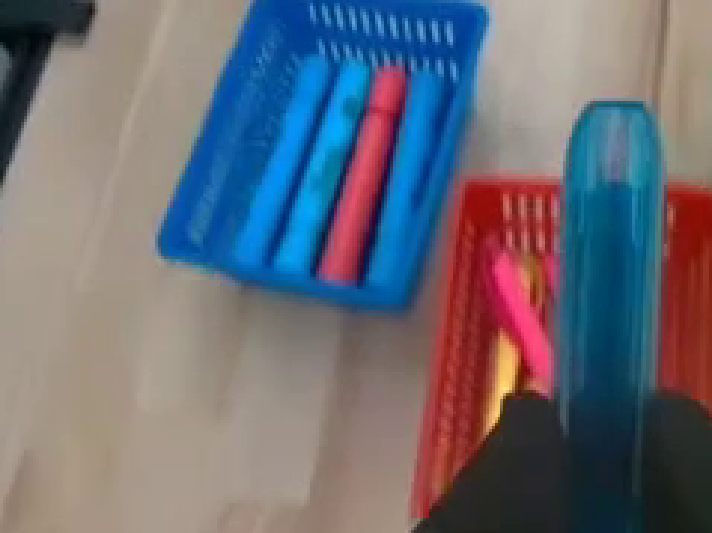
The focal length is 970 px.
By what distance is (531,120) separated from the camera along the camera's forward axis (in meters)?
0.478

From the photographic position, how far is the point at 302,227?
0.461 meters

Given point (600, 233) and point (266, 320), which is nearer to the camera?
point (600, 233)

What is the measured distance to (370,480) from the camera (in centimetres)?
42.5

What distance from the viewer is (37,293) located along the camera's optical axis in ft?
1.641

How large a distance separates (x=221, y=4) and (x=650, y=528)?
1.669 feet

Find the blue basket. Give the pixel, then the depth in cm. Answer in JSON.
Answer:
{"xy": [320, 135], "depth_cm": 48.2}

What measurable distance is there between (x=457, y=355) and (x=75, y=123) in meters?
0.264

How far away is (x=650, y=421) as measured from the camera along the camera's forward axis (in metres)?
0.094

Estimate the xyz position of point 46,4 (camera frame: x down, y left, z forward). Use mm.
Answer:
(-146, 169, 564)

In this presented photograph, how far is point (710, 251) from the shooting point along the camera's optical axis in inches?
15.14

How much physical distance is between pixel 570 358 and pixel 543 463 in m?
0.019

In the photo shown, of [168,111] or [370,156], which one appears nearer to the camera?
[370,156]

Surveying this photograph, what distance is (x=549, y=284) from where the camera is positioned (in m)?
0.428

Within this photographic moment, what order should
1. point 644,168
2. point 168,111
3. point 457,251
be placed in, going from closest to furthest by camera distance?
1. point 644,168
2. point 457,251
3. point 168,111

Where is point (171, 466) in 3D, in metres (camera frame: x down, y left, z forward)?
(0.090, 0.081, 0.448)

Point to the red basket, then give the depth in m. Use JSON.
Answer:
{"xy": [692, 293], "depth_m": 0.401}

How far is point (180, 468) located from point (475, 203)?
0.178m

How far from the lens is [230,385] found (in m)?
0.457
